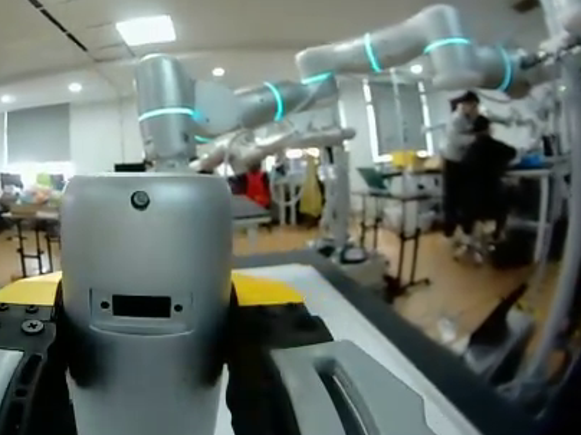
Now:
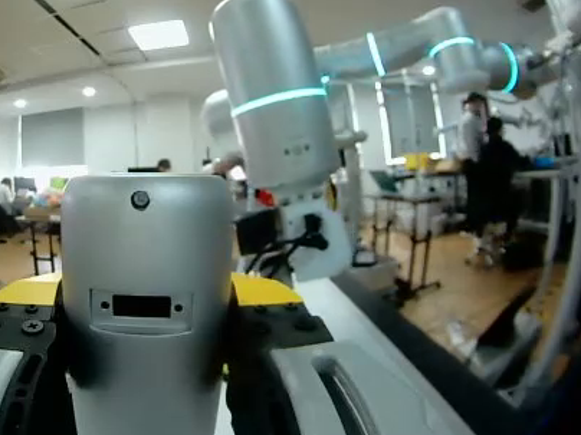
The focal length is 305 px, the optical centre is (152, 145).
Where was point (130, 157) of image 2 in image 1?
[116, 153]
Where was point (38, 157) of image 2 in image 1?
[24, 153]
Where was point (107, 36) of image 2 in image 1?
[93, 31]
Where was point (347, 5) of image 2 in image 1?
[336, 2]
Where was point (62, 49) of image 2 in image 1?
[49, 44]
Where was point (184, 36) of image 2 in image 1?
[171, 32]
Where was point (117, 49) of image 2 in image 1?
[103, 45]
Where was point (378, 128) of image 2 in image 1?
[366, 126]
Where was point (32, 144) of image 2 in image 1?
[18, 140]
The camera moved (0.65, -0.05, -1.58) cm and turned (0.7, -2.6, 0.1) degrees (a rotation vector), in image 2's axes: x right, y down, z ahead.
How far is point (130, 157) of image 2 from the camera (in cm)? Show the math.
Match in image 1: (116, 153)
Lens distortion: small
Corrected for the turn = (116, 153) rotated by (-0.7, 2.6, -0.1) degrees = (130, 157)
Disparity in x = 130 - 130 = 0 px, too small to triangulate
Estimated depth ~ 517.3 cm
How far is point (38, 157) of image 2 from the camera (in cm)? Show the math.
Match in image 1: (24, 153)
Lens distortion: too large to triangulate
Estimated depth ~ 533.3 cm
